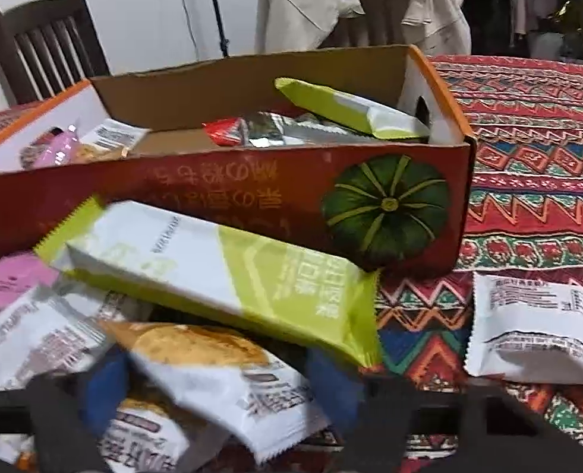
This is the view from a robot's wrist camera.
What's farther from the viewpoint: the spot at pixel 276,285 or the spot at pixel 71,446?
spot at pixel 276,285

What's farther from the viewpoint: the spot at pixel 28,52 or the spot at pixel 91,44?
spot at pixel 91,44

What's farther from the viewpoint: the spot at pixel 220,245 or the spot at pixel 268,57?
spot at pixel 268,57

From this vantage point, how far off is the spot at pixel 396,411 (mm)? Leave out the unit.
78

